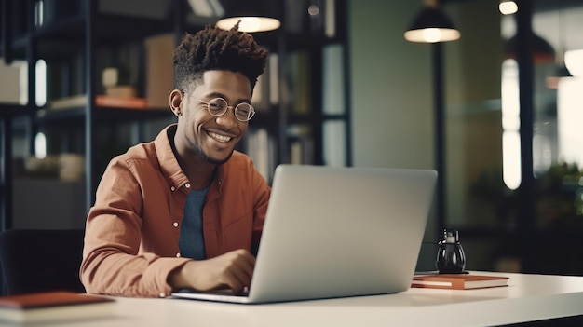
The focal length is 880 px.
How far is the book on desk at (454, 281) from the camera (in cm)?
190.7
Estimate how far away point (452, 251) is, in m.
2.105
